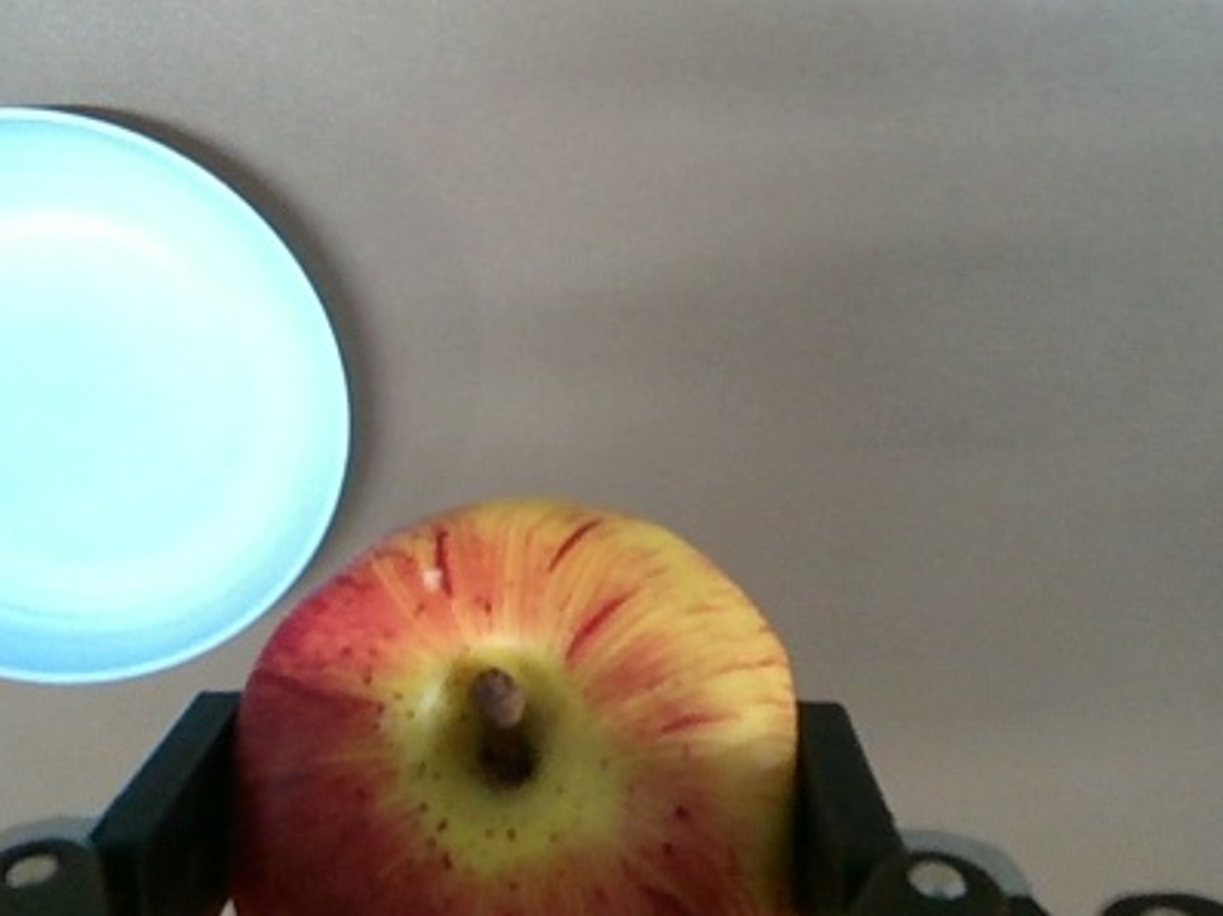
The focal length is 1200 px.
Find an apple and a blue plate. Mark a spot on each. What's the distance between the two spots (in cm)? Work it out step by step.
Apple: pixel (517, 730), depth ~ 12.9 cm
Blue plate: pixel (41, 413), depth ~ 40.9 cm
Difference in the image plane ~ 18.3 cm
Depth difference = 40.9 - 12.9 = 28.0 cm
Total distance = sqrt(difference in the image plane**2 + depth difference**2) = sqrt(18.3**2 + 28.0**2) = 33.4 cm
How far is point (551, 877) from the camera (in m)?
0.121
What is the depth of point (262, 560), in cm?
41.6
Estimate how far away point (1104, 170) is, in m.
0.421
